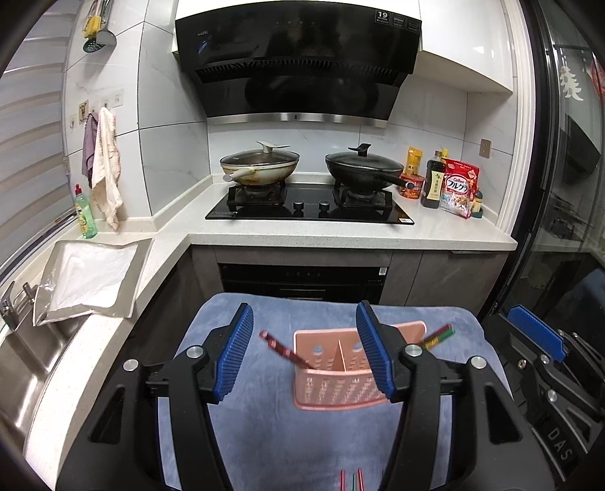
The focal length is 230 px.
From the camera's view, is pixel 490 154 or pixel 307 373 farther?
pixel 490 154

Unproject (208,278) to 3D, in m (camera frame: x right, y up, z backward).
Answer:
(-0.348, -0.122, -0.795)

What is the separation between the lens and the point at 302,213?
825 mm

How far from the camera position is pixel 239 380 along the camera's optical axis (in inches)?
13.72

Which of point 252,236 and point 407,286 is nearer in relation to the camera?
point 252,236

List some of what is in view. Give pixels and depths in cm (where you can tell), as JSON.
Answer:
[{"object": "pink perforated utensil basket", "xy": [332, 382], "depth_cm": 25.1}, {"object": "blue towel", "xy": [272, 426], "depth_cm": 27.8}, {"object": "tray", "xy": [90, 276]}, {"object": "counter", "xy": [435, 234], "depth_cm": 73.4}, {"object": "black hob", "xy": [310, 209], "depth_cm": 85.8}, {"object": "sink", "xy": [22, 351]}]

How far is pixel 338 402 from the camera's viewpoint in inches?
11.65

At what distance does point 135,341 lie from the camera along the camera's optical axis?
0.406 metres

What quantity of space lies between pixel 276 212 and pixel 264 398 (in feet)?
2.062

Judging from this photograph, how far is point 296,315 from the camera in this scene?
1.614 feet

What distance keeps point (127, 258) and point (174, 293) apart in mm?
185

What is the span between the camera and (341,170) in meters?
0.826

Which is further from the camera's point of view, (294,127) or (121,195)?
(294,127)

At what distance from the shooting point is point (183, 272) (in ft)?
2.250

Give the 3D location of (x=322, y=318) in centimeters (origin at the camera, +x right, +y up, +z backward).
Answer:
(4.2, -16.0, -48.5)

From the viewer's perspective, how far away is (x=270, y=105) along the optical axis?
924 millimetres

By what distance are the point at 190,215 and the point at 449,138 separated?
1392 millimetres

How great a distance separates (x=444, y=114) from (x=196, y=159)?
134.2 cm
